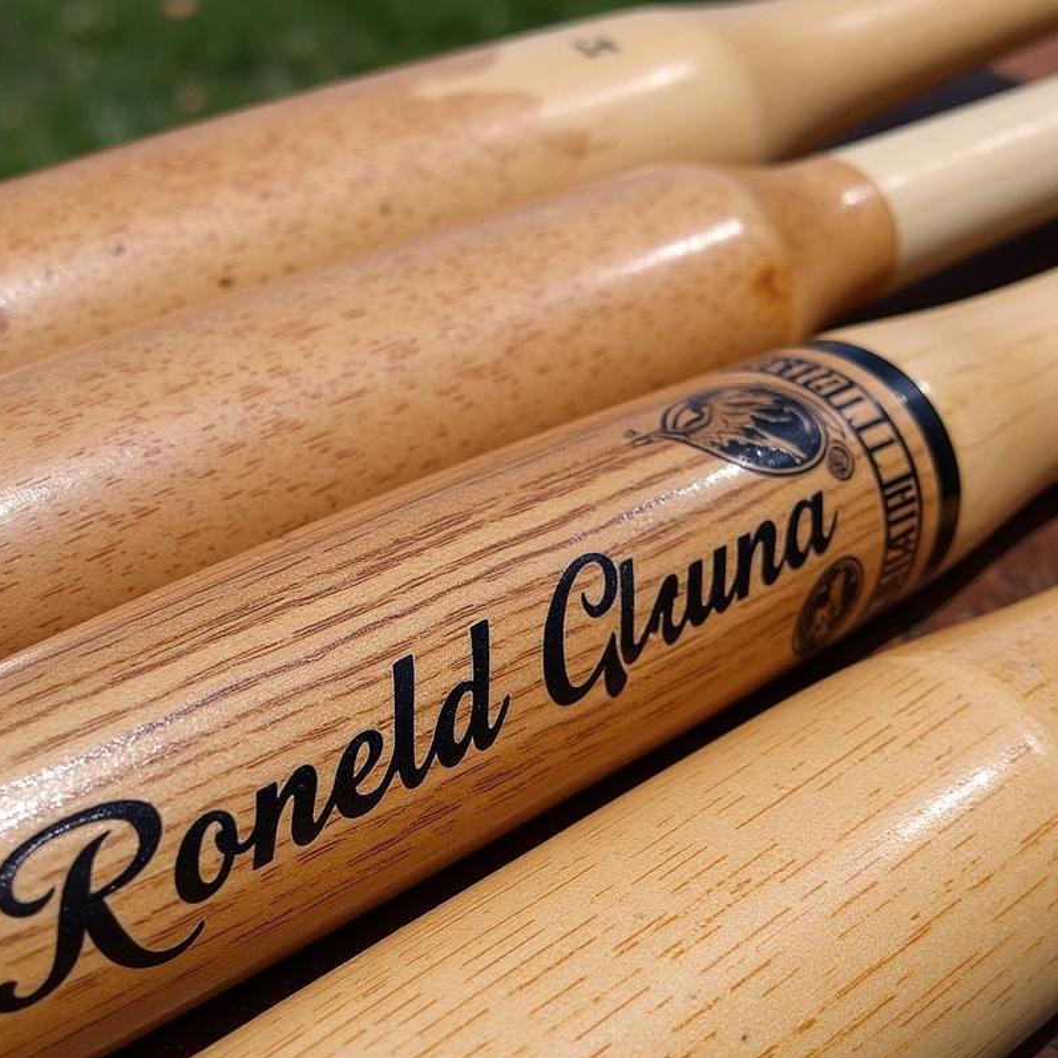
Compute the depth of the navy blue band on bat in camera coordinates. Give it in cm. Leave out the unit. 40.8
